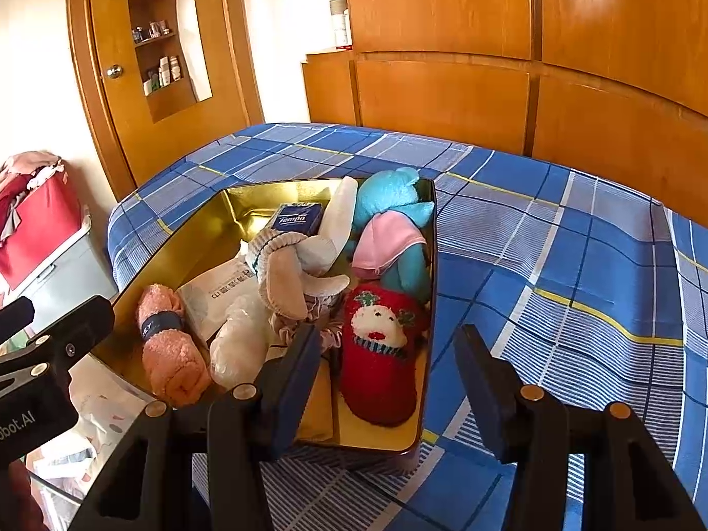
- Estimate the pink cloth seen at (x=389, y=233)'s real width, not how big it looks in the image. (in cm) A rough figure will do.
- about 6 centimeters
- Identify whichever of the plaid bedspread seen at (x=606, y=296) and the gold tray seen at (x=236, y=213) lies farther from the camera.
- the gold tray
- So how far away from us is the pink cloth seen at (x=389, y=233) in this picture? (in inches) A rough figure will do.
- about 11 inches
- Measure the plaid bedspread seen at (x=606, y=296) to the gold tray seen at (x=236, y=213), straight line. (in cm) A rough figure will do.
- about 44 centimeters
